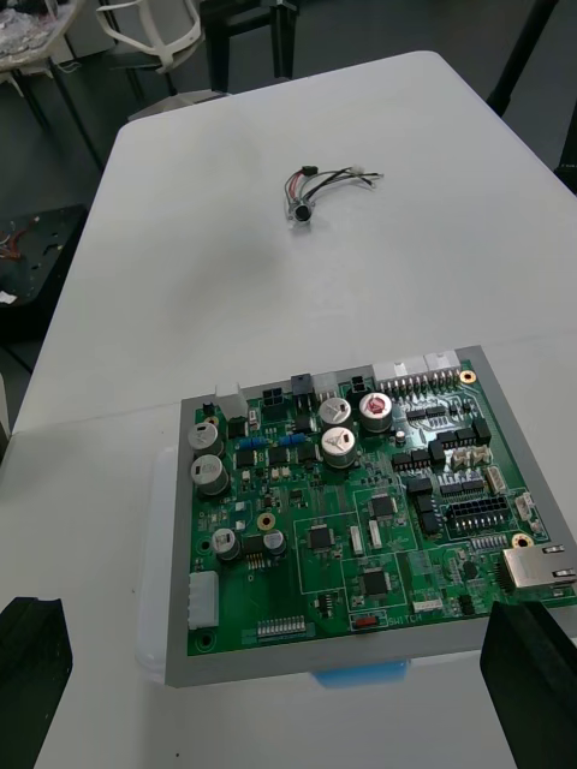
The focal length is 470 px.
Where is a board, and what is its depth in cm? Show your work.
Location: (379, 541)
Edge pixels: (192, 530), (525, 482)
Size in pixels = sqrt((525 - 192)^2 + (530 - 482)^2) = 336 px
Actual size: about 17.2 cm
Depth = focal length * actual size / size in pixels = 470 * 17.2 / 336 = 24.1 cm
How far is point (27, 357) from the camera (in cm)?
176.2
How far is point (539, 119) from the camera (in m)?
2.20
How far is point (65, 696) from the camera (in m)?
0.34
